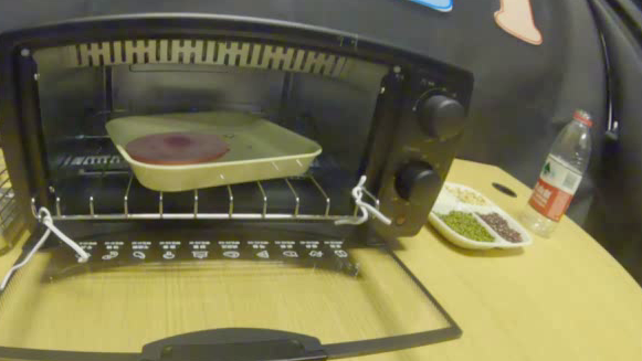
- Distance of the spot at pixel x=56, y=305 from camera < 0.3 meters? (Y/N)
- Y.
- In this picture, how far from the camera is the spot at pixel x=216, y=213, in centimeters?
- About 22.8 centimeters.
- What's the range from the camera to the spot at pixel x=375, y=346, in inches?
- About 6.1 inches.
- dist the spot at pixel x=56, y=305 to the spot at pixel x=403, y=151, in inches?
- About 10.2 inches.
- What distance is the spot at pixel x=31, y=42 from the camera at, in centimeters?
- About 13.8 centimeters.
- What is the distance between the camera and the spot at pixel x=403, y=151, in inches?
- About 9.7 inches.
